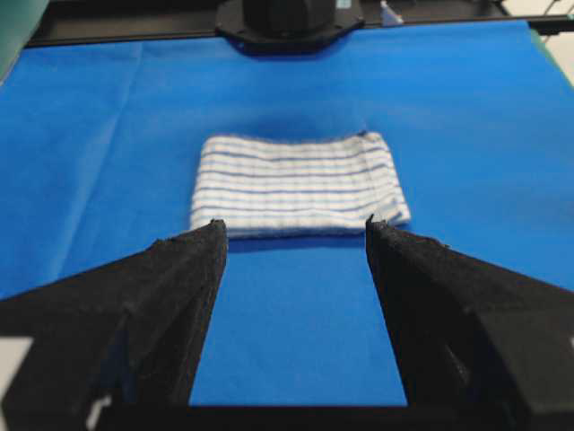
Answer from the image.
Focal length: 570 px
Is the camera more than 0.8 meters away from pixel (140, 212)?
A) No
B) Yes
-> A) No
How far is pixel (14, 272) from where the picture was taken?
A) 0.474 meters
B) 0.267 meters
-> A) 0.474 meters
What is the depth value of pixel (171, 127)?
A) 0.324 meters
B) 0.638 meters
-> B) 0.638 meters
